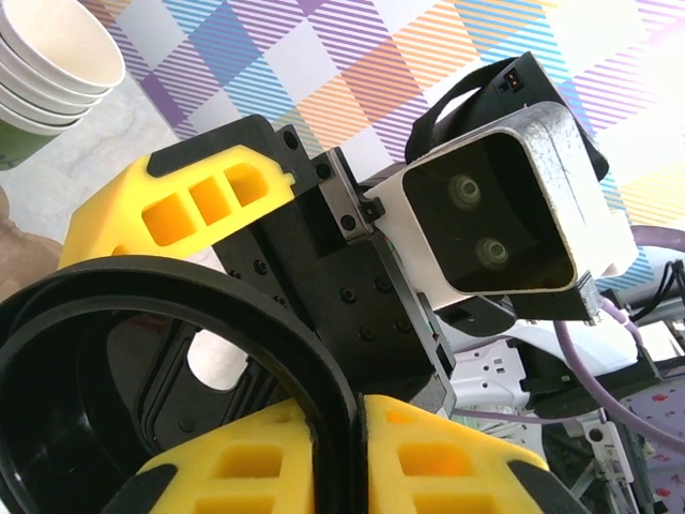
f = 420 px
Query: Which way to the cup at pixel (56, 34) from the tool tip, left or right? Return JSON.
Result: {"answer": "left"}
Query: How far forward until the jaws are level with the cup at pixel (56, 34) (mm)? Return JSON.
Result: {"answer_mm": 321}
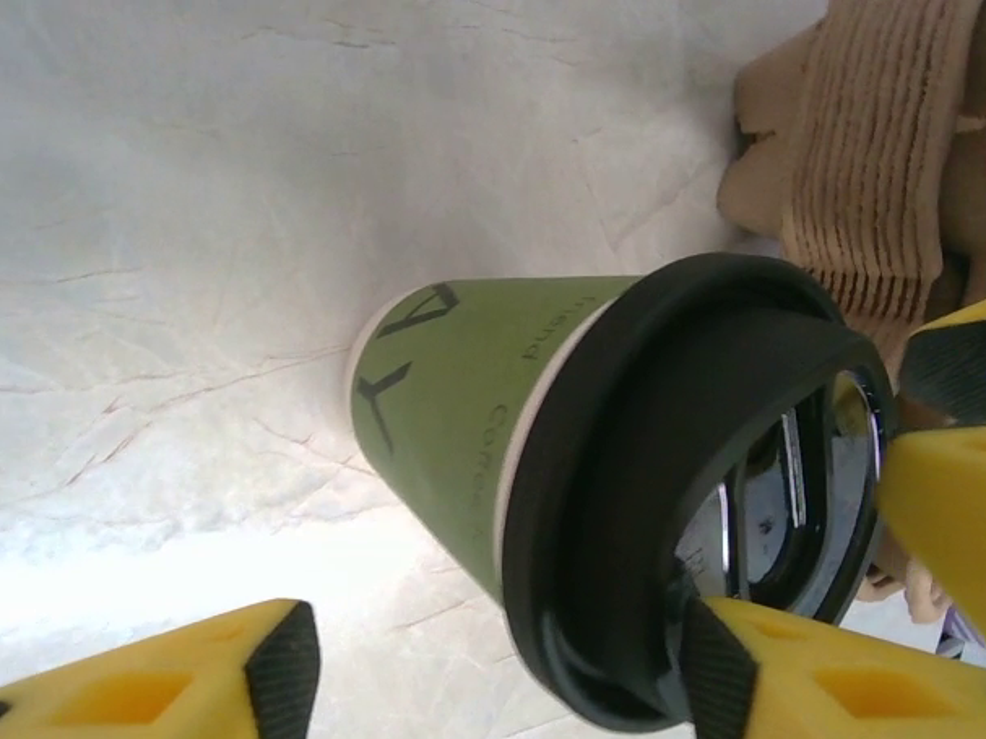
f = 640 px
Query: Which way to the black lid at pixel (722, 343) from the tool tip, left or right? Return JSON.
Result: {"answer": "right"}
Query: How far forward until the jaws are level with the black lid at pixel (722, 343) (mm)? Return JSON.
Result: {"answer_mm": 20}
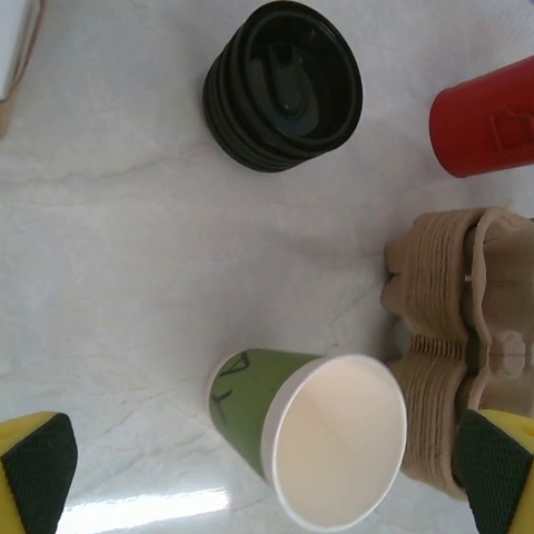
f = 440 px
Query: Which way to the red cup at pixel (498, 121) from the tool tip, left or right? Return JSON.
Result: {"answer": "right"}
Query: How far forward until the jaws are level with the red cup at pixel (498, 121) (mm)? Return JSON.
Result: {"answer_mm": 311}
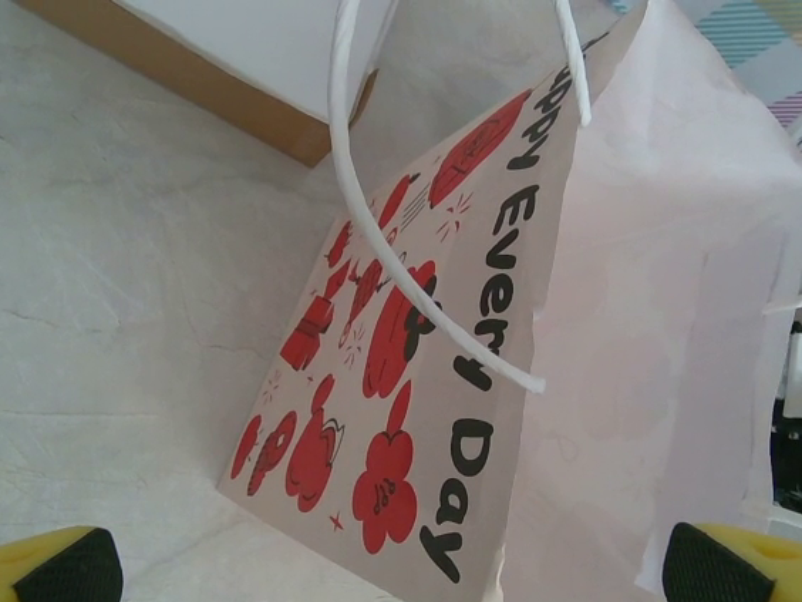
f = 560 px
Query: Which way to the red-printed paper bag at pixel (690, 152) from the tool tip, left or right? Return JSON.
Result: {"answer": "right"}
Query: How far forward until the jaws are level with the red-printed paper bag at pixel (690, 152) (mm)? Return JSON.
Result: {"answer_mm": 157}
